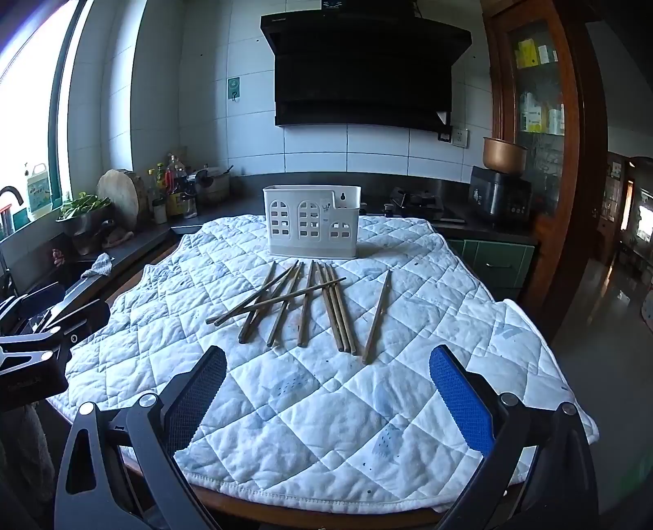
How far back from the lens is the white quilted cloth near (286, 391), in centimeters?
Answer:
23.8
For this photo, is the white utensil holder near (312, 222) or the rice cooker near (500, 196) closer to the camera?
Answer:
white utensil holder
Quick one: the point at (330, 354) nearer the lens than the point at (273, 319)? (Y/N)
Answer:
Y
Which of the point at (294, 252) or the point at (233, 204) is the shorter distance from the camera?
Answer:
point at (294, 252)
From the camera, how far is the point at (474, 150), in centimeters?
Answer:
111.0
